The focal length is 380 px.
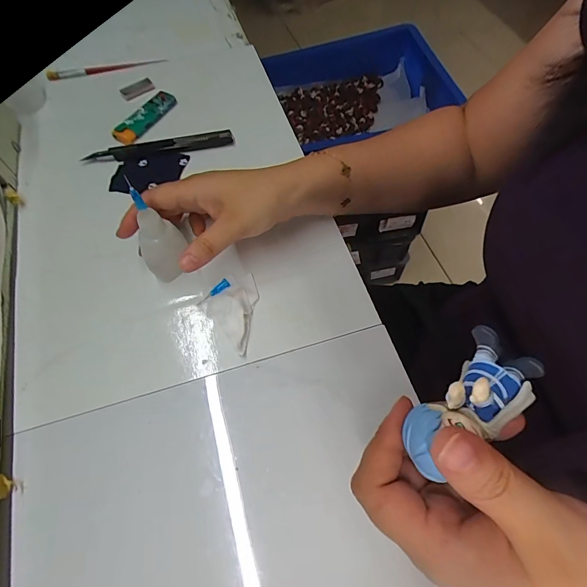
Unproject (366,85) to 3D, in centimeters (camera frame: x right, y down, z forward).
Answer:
(21.1, -60.1, 108.7)

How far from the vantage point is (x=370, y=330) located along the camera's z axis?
0.290 m

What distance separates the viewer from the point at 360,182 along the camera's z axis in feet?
1.011

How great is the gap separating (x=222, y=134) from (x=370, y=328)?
0.812 ft

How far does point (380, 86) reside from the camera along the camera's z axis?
3.547ft

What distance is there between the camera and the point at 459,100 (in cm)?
86.6

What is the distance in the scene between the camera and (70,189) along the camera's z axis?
1.171 feet

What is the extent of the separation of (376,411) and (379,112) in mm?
984

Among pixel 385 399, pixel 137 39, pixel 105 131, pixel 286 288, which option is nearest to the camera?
pixel 385 399

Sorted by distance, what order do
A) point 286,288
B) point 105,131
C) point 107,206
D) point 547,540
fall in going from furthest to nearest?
1. point 105,131
2. point 107,206
3. point 286,288
4. point 547,540

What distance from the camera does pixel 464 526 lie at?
0.429 feet

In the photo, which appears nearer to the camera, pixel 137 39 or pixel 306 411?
pixel 306 411

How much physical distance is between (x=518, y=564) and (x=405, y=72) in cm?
118.0

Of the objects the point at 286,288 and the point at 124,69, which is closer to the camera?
the point at 286,288

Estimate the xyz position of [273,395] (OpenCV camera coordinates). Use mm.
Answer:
(-15, 73, 268)

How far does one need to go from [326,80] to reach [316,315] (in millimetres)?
1020

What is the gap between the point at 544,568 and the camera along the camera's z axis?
0.373 feet

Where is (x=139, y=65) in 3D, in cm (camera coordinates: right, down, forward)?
(-18.1, -26.8, 44.2)

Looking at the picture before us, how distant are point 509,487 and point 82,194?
39.0 centimetres

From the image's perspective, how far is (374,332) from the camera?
28.9 centimetres

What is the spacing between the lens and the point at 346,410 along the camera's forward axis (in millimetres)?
262

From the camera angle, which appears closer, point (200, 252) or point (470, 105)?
point (200, 252)

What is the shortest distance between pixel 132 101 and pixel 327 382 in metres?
0.371
